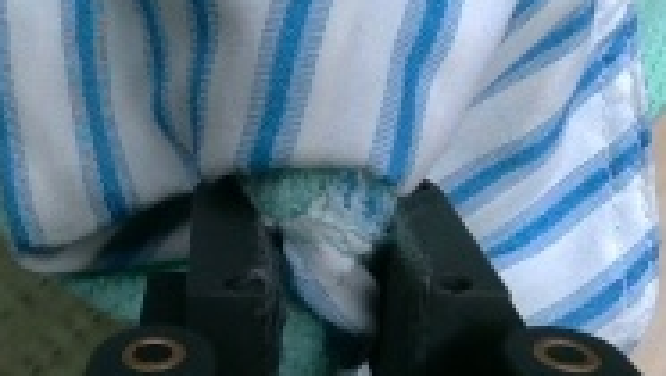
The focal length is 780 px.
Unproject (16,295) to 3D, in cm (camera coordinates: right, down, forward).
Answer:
(-12.3, 4.2, 28.9)

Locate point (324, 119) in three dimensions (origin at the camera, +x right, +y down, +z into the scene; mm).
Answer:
(-1, -8, 86)

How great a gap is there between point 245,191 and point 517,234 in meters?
0.037

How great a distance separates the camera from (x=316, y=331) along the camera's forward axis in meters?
0.094

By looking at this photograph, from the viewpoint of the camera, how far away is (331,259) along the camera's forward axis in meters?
0.090

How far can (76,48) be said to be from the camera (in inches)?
3.68

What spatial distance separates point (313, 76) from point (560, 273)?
0.046m

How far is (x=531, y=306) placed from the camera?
4.21 inches

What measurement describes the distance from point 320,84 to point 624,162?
4.7 centimetres

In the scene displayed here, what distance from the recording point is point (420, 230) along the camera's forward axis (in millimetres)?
87

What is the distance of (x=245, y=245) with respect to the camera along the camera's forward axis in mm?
84

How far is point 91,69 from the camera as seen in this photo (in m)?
0.094

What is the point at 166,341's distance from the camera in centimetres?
7.1

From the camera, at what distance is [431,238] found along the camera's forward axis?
0.086m

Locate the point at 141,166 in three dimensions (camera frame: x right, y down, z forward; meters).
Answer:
(-0.025, -0.003, 0.099)

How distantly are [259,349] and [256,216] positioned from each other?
0.73 inches

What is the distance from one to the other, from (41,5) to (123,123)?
0.018m
